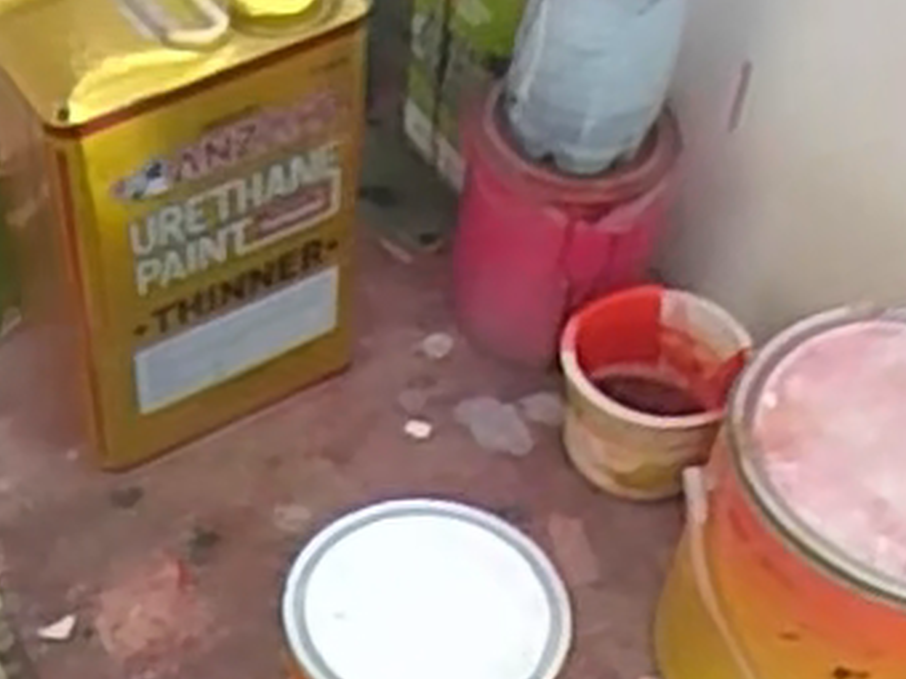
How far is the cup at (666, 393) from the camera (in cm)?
84.4
